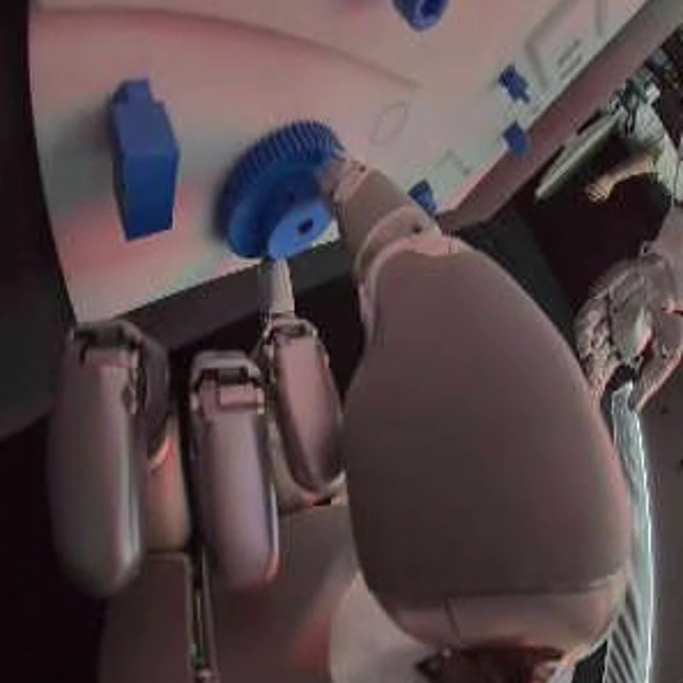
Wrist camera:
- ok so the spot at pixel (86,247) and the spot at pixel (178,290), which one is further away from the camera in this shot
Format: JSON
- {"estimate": "spot at pixel (178,290)"}
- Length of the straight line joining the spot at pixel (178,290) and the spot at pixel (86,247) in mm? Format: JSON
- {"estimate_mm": 62}
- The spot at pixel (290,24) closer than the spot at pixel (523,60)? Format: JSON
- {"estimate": true}
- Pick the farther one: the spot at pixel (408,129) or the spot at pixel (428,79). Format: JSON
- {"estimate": "spot at pixel (408,129)"}
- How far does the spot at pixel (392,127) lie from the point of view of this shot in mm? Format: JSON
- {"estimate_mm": 148}
